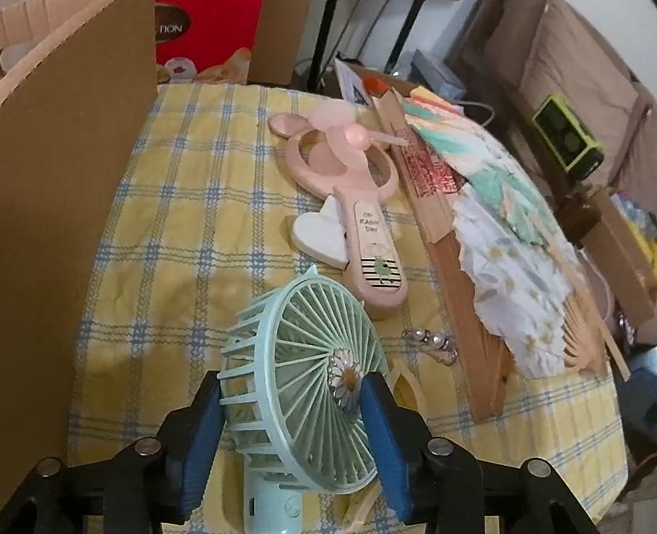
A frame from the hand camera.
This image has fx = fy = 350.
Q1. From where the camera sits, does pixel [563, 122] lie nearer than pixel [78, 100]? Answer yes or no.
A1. No.

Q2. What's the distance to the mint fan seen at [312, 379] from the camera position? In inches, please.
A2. About 4.2 in.

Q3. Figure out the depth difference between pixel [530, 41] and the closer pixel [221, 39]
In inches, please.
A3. About 8.9 in.

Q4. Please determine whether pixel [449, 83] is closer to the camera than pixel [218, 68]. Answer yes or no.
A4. No.

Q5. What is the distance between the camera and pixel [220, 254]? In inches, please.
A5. About 7.0 in.

